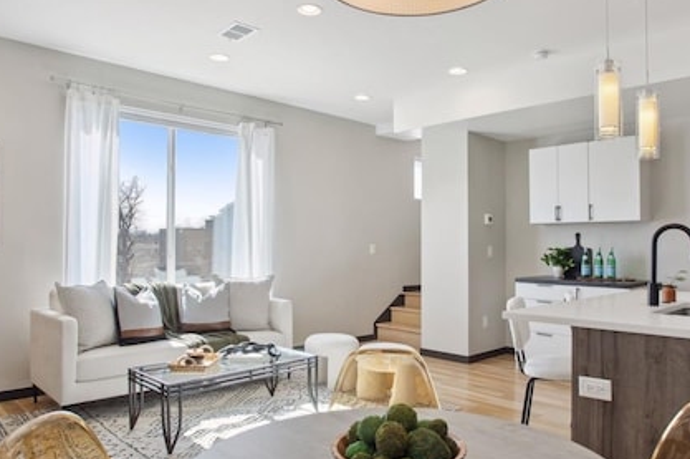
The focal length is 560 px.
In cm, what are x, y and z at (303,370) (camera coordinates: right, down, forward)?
(-37, 129, 502)

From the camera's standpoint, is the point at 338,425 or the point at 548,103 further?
the point at 548,103

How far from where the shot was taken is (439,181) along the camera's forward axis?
19.0ft

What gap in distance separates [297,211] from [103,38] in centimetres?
257

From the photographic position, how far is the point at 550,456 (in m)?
1.16

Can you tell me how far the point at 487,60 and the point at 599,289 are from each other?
2.20 m

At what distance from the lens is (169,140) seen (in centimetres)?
543

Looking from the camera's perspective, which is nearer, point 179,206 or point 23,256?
point 23,256

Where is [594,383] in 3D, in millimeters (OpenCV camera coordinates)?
(974, 600, 2079)

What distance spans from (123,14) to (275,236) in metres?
2.71

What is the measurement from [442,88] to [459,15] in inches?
62.1

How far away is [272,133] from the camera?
5.91m

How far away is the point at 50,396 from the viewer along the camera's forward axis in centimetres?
401

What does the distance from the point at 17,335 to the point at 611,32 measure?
4891 mm

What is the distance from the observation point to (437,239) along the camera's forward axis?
5.77 meters

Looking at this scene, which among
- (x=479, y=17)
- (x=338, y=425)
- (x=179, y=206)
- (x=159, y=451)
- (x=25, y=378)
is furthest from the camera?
(x=179, y=206)

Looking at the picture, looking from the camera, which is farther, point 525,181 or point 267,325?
point 525,181

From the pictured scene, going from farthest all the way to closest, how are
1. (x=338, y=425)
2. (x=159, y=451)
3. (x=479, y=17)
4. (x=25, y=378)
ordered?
(x=25, y=378) > (x=479, y=17) > (x=159, y=451) > (x=338, y=425)

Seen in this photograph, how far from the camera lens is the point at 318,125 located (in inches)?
255

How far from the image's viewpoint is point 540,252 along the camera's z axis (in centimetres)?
577

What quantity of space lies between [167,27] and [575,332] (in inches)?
134

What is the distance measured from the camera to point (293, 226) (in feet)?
20.3

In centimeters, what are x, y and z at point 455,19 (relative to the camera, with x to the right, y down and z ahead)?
(74, -139, 374)
